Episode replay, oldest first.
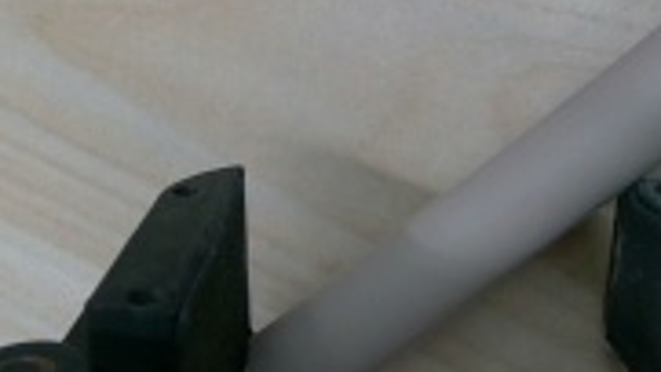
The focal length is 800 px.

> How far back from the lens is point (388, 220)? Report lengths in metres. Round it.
0.12 metres
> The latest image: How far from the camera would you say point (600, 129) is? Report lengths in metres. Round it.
0.09 metres
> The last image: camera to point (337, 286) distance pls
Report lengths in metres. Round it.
0.10 metres
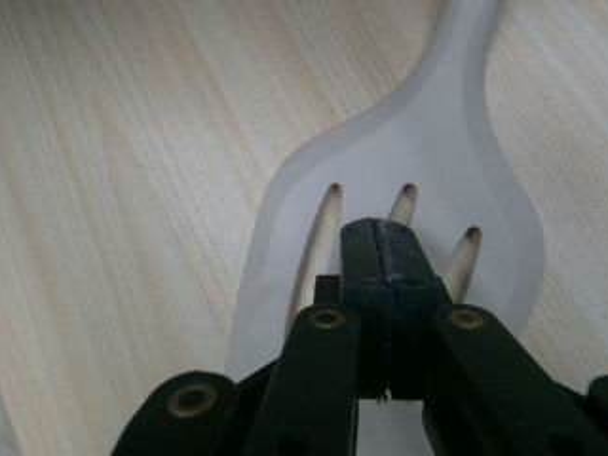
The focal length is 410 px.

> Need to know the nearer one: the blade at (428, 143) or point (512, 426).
Point (512, 426)
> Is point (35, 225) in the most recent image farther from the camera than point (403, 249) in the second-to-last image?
Yes
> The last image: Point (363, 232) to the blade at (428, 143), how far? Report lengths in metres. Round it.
0.04 metres
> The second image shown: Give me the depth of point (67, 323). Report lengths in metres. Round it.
0.13 metres
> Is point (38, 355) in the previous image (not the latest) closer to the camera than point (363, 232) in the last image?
Yes
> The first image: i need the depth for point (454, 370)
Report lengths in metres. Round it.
0.11 metres
